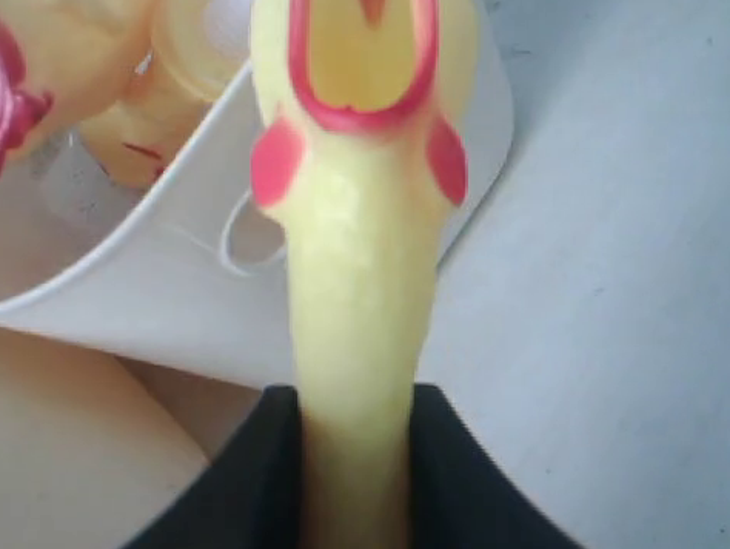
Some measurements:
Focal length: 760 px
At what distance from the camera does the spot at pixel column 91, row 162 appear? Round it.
The depth is 37 cm.
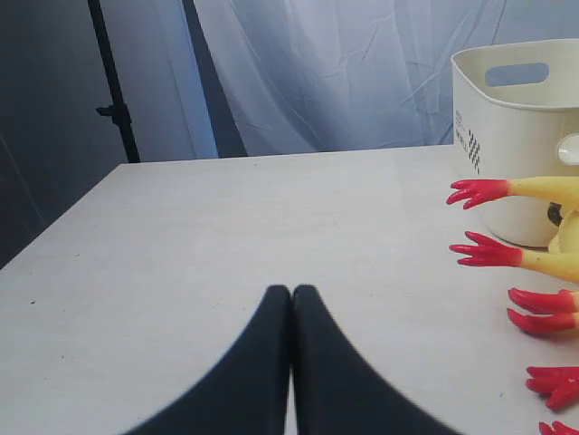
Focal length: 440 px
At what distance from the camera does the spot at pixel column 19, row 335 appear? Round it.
The depth is 40 cm.
